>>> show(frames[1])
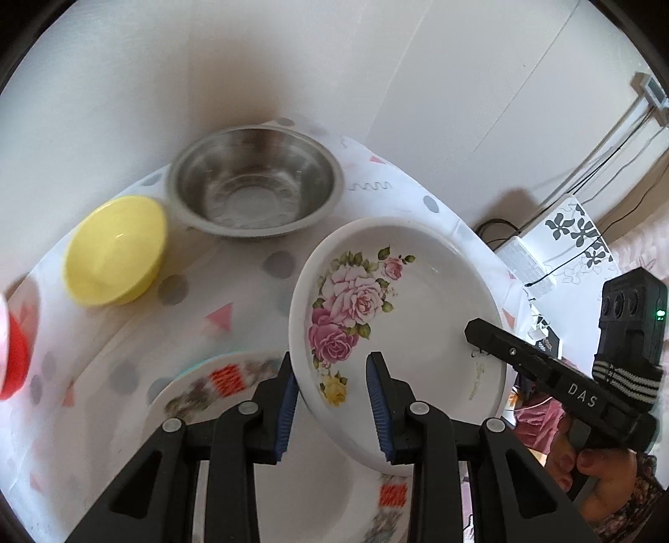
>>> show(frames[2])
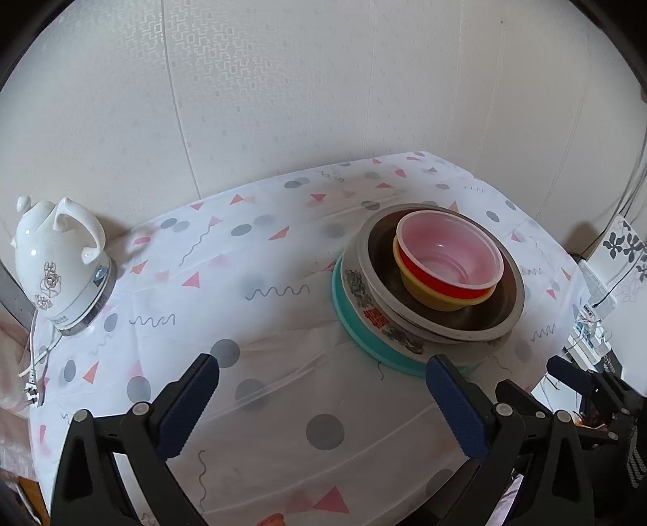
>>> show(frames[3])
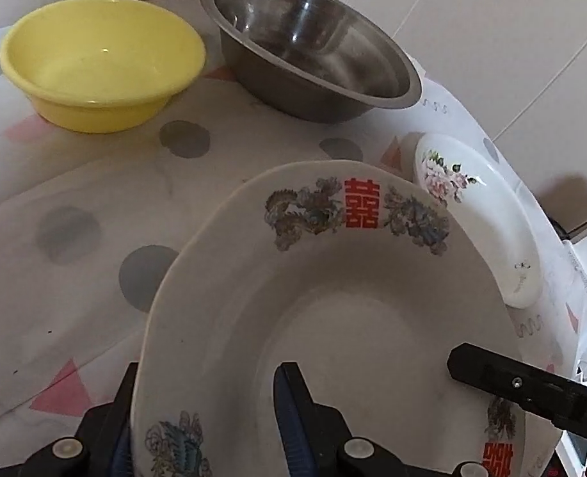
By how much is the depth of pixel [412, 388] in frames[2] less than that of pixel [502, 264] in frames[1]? 15.3 centimeters
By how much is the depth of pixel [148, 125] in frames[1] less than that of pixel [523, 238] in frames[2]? 13.2 centimeters
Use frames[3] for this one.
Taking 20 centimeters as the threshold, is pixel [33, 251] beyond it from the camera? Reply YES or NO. NO
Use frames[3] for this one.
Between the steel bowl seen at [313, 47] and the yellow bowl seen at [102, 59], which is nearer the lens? the yellow bowl
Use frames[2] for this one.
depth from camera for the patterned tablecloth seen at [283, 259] 30.2 centimeters
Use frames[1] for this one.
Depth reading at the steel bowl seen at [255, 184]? 28.0 centimeters
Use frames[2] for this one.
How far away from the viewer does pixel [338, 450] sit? 16.9 centimeters
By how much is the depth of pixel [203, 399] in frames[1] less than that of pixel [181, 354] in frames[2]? 7.2 centimeters
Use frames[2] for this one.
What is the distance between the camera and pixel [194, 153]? 34.7 centimeters
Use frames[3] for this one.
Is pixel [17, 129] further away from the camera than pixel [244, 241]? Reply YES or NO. YES
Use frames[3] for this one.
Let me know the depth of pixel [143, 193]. 19.8 centimeters
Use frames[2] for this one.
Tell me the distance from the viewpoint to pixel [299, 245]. 31.9 centimeters
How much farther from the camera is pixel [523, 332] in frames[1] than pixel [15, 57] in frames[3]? 17.9 centimeters
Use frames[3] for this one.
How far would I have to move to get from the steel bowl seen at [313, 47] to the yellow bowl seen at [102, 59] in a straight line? 18.9 centimeters
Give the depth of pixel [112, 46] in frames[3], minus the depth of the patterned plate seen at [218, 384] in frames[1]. 7.2 centimeters
